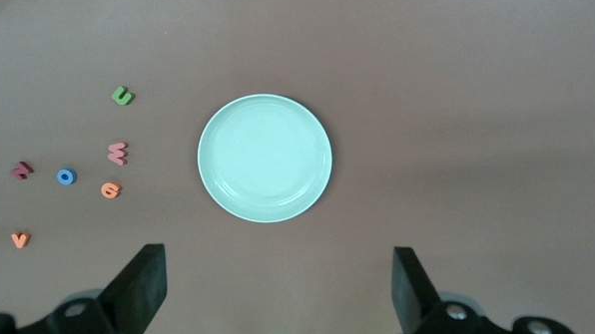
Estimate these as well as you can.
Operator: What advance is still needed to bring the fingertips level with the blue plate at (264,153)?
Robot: about 42.5 centimetres
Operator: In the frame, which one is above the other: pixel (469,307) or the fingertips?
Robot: the fingertips
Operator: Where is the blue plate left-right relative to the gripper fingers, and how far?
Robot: left by 5.2 centimetres
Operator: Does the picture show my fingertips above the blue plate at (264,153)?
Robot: no
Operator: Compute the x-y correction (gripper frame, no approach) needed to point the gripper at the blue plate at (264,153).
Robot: left by 5.2 centimetres / down by 4.7 centimetres
